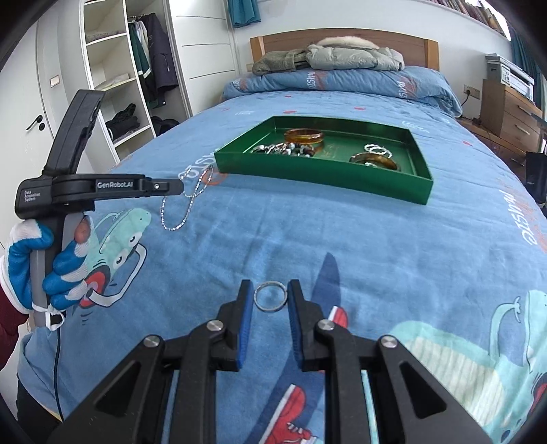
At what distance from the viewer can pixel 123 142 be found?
1284mm

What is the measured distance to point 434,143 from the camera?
346mm

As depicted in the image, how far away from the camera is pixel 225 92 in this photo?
1218 mm

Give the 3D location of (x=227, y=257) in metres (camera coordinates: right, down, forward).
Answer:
(-0.040, 0.025, 0.189)

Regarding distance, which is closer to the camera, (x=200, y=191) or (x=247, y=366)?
(x=247, y=366)

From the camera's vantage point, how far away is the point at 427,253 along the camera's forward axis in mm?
151

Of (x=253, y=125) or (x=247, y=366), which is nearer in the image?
(x=247, y=366)

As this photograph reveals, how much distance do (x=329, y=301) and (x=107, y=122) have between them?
1.463 metres

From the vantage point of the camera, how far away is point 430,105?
772 mm

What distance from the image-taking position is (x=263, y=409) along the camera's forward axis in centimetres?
9.4

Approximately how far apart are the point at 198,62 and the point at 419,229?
178.2 cm

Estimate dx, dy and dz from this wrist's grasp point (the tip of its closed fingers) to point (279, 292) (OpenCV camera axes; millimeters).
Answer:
(6, 11, 25)

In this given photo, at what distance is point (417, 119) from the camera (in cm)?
52.0

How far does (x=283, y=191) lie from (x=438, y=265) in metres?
0.187

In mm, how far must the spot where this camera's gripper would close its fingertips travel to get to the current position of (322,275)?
48

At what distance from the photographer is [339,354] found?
58mm

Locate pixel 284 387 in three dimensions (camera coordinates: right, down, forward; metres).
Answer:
(0.009, 0.099, 0.105)

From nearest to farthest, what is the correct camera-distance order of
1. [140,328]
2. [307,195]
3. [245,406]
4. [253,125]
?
[245,406] → [140,328] → [307,195] → [253,125]

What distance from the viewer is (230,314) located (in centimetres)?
8.6

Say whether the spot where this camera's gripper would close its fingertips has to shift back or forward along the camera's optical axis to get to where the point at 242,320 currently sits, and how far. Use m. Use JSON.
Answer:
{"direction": "back", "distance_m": 0.047}

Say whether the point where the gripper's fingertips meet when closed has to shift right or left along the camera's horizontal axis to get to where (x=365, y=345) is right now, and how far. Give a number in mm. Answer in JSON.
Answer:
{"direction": "right", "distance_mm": 35}

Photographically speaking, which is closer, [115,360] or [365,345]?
[365,345]

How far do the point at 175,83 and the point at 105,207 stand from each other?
1.328 metres

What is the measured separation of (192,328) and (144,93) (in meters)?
1.518

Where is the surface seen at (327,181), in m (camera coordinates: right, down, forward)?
(0.068, -0.059, 0.243)

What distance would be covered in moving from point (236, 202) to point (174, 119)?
1.624 metres

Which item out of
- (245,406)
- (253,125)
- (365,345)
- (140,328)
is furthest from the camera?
(253,125)
